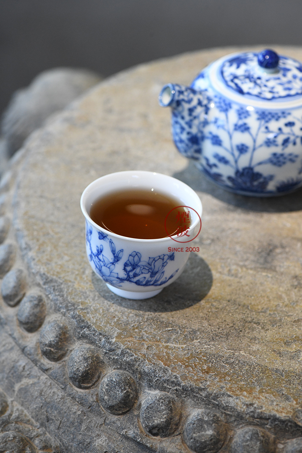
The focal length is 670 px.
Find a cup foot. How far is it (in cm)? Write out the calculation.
Position in the image: (133, 293)
Edge pixels: (110, 289), (159, 292)
Apparent size = sqrt((159 - 110)^2 + (292 - 289)^2) = 49 px
Physical size: about 3.0 cm
Depth = focal length * physical size / apparent size = 670 * 3.0 / 49 = 41.0 cm
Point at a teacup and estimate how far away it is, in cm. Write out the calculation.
Position in the image: (135, 254)
Edge pixels: (132, 298), (145, 171)
Apparent size = sqrt((145 - 132)^2 + (298 - 171)^2) = 128 px
Physical size: about 7.3 cm
Depth = focal length * physical size / apparent size = 670 * 7.3 / 128 = 38.2 cm
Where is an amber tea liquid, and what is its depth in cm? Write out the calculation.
Position in the image: (140, 214)
Edge pixels: (90, 210), (190, 218)
Apparent size = sqrt((190 - 90)^2 + (218 - 210)^2) = 100 px
Physical size: about 5.8 cm
Depth = focal length * physical size / apparent size = 670 * 5.8 / 100 = 38.9 cm
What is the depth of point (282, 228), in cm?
47.0
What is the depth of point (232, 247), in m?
0.45
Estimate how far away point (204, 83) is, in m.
0.47
